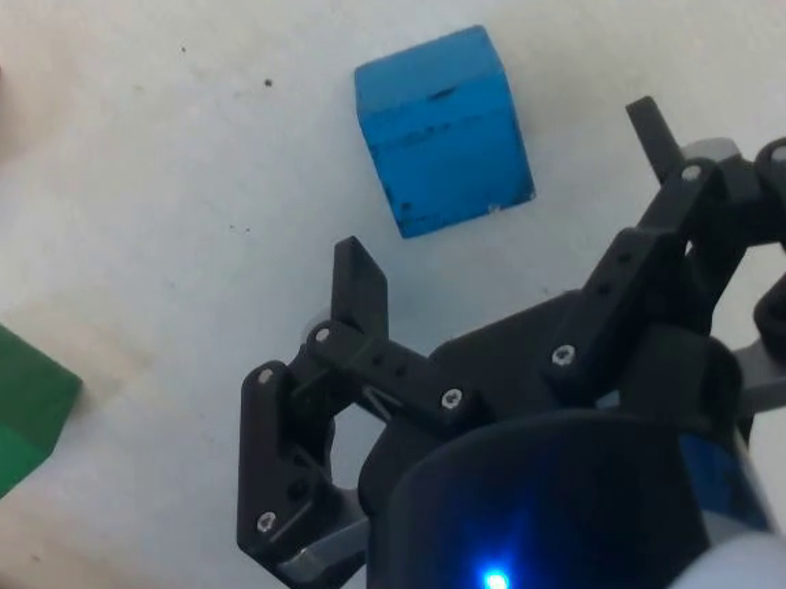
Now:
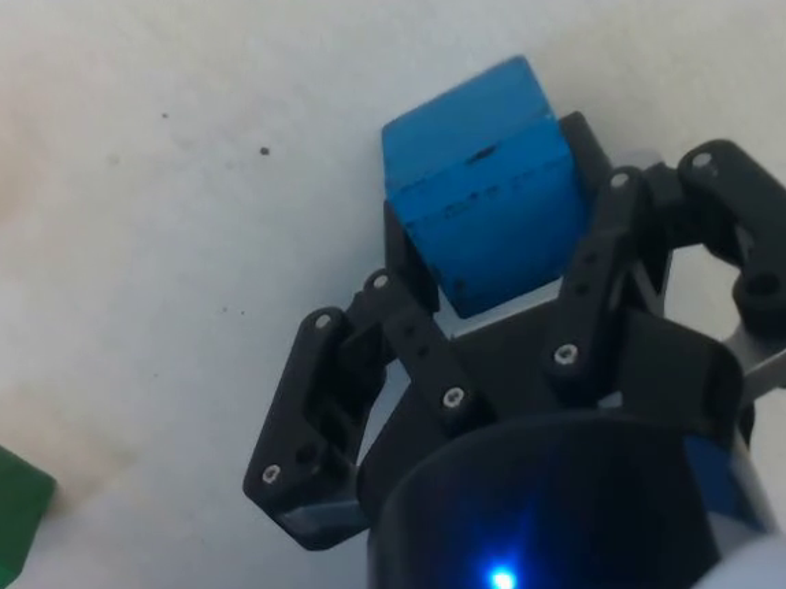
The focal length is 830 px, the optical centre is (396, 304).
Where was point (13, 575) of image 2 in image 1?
[45, 455]
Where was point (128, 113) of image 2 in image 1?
[150, 46]
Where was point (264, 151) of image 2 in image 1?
[268, 83]
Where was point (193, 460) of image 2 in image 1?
[204, 366]
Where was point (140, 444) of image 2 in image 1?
[157, 349]
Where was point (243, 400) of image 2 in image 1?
[247, 311]
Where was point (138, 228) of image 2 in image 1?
[158, 150]
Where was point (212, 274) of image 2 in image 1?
[222, 194]
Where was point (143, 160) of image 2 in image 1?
[162, 89]
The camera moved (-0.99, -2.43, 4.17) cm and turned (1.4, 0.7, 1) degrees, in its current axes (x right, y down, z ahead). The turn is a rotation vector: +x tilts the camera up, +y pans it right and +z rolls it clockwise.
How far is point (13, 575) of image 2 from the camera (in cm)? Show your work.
In image 1: (45, 455)
Lens distortion: small
With the camera's turn undone = (45, 455) rotated by (-1.4, -0.7, -1) degrees = (34, 483)
Disparity in y = 483 - 575 = -92 px
Pixels from centre = 483 - 304 = 179 px
Depth = (focal length * move down - pixels from centre * move ahead) / disparity = (830 * (-2.43) - 179 * 4.17) / (-92) = (-2016.9 - 746.43) / (-92) = -2763.33 / (-92) = 30.0 cm
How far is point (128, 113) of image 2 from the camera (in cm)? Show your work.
In image 1: (150, 46)
Lens distortion: small
With the camera's turn undone = (150, 46) rotated by (-1.4, -0.7, -1) degrees = (136, 72)
Disparity in y = 72 - 113 = -41 px
Pixels from centre = 72 - 304 = -232 px
Depth = (focal length * move down - pixels from centre * move ahead) / disparity = (830 * (-2.43) - (-232) * 4.17) / (-41) = (-2016.9 - (-967.44)) / (-41) = -1049.46 / (-41) = 25.6 cm
